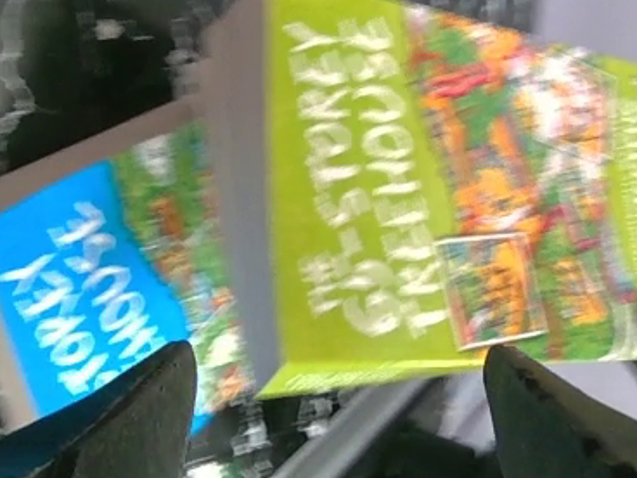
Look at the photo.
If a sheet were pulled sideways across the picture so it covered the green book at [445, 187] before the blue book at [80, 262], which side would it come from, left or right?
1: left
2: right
2
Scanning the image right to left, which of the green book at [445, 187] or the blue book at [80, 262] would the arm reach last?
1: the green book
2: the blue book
2
